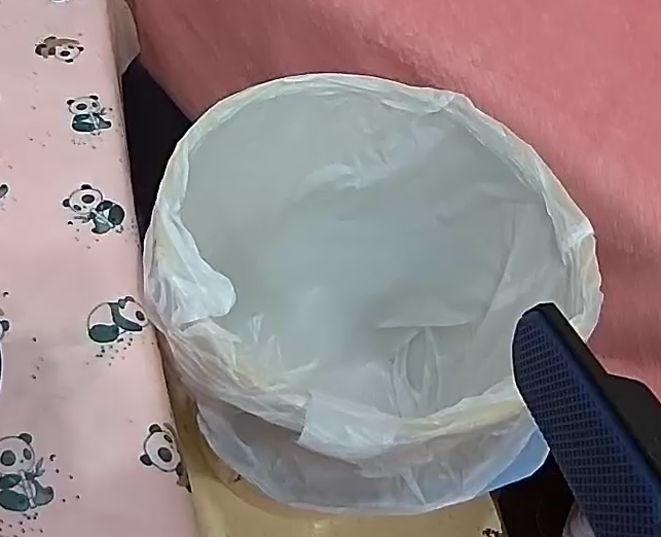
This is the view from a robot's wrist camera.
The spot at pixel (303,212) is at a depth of 47.8 centimeters.
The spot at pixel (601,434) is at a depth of 8.8 centimeters.
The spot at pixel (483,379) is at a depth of 40.1 centimeters.
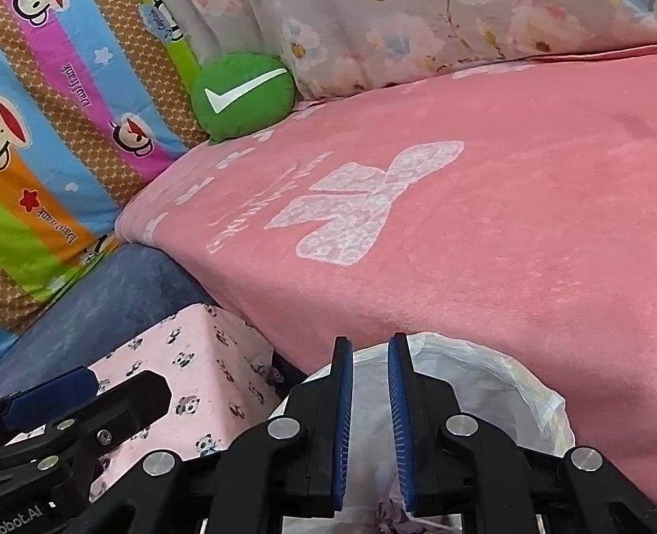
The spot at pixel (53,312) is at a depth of 96.9 centimeters.
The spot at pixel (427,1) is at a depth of 73.1 centimeters.
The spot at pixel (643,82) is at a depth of 42.9 centimeters.
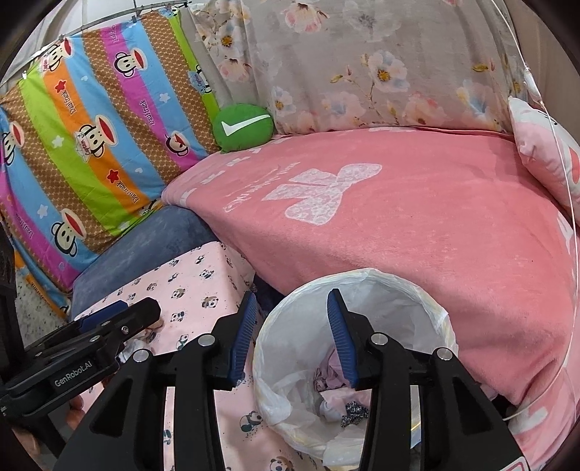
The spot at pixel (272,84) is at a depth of 91.2 centimeters.
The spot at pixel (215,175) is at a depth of 87.6 centimeters.
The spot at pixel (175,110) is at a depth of 91.7 centimeters.
